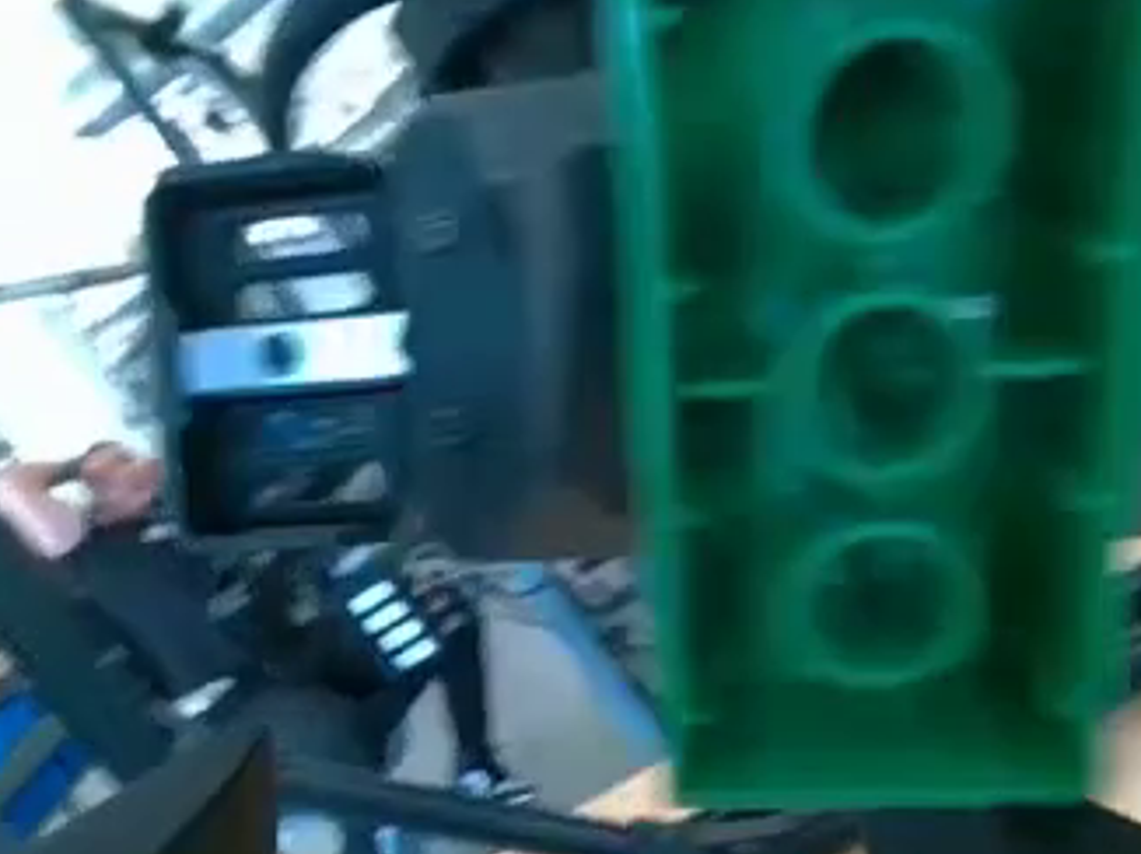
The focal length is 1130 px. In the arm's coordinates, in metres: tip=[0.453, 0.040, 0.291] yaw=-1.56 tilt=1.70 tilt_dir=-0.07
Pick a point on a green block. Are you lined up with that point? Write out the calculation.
Green block: at (901, 113)
Spot straight below the gripper: below the picture
Offset right in the picture: about 0.045 m
Offset up in the picture: about -0.027 m (measured in the arm's xy plane; from this camera angle, the point appears above the landing spot)
Picture right, in the arm's axes = (cos(yaw), sin(yaw)) = (cos(-1.56), sin(-1.56)) = (0.011, -1.000)
Picture up, in the arm's axes = (-sin(yaw), cos(yaw)) = (1.000, 0.011)
Move = offset right * picture right + offset up * picture up = 0.045 * (0.011, -1.000) + (-0.027) * (1.000, 0.011) = (-0.027, -0.045) m
Target = tip + move = (0.453, 0.040) + (-0.027, -0.045) = (0.426, -0.005) m
Length of the move = sqrt((-0.027)^2 + (-0.045)^2) = 0.052 m
Lined up (within 0.02 m)? 0.052 >= 0.02, so no
